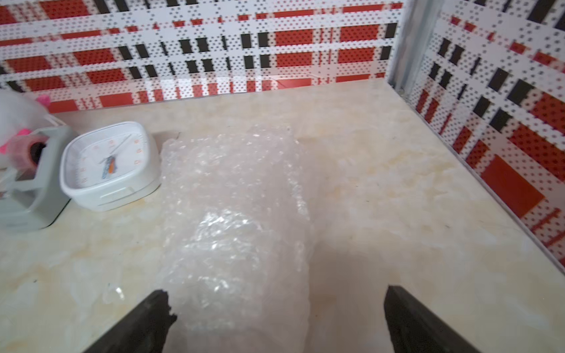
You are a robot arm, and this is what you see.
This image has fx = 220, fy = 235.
The point at column 113, row 242 vs the point at column 258, row 120, which is nearer the lens?
The point at column 113, row 242
The point at column 63, row 67 vs the point at column 353, row 191, which is nearer the lens?
The point at column 353, row 191
The point at column 369, row 99 vs the point at column 344, row 151, which is nearer the lens?
The point at column 344, row 151
